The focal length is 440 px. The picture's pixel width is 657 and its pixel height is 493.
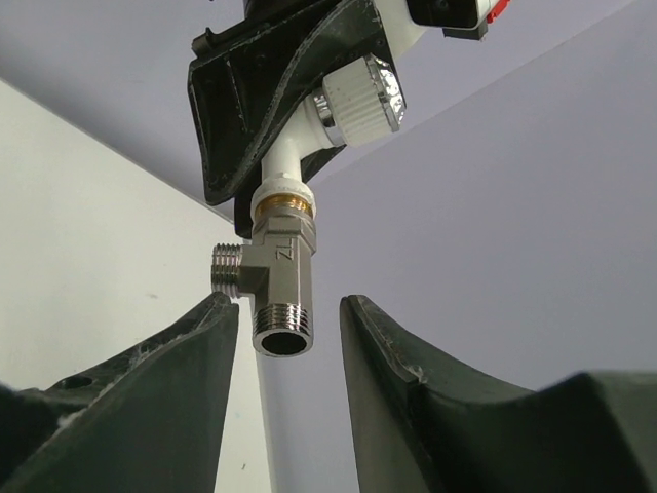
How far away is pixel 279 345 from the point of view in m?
0.152

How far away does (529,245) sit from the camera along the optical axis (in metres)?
0.745

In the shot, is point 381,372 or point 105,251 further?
point 105,251

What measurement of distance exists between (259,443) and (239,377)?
124 millimetres

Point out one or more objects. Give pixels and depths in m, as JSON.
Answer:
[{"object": "fitting", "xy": [281, 269], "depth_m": 0.162}]

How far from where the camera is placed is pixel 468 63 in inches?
33.02

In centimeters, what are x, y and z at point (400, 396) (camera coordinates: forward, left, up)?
(7.1, -1.1, -2.4)

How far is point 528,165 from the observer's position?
0.793 meters

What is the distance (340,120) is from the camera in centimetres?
20.9

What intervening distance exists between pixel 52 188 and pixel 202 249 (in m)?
0.322

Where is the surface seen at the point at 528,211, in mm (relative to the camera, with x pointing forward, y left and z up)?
(765, -332, 60)

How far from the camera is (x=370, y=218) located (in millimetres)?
931

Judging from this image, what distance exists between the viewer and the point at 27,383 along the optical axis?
1.603 ft

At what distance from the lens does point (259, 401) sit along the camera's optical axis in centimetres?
86.2

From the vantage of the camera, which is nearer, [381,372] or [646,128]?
[381,372]

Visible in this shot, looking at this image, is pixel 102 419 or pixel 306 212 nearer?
pixel 102 419

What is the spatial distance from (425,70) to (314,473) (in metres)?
0.766

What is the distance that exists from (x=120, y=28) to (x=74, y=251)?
13.63 inches
